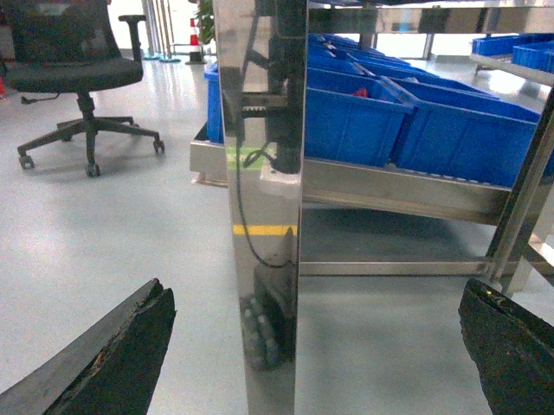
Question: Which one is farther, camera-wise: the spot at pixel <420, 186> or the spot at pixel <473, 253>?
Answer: spot at pixel <473, 253>

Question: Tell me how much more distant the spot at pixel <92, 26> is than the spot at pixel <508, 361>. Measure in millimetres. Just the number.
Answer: 1574

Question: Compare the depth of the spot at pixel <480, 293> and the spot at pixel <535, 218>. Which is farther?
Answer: spot at pixel <535, 218>

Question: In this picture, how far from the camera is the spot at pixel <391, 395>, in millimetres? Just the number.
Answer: 675

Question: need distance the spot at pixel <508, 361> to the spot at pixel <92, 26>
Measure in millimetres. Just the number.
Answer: 2073

